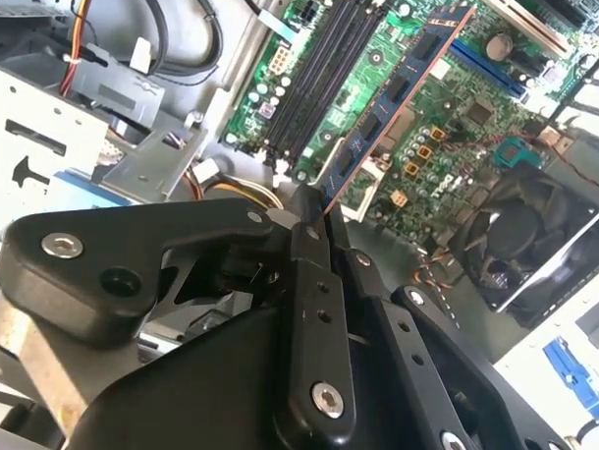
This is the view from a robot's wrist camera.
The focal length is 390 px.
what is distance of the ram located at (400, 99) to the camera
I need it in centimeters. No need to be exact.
13 centimeters
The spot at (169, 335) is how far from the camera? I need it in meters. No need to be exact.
0.26 meters
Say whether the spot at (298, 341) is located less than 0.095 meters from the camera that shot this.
Yes
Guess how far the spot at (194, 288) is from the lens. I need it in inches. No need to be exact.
4 inches
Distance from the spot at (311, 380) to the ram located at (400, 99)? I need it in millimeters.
103 millimeters
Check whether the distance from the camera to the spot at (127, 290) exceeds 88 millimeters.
No
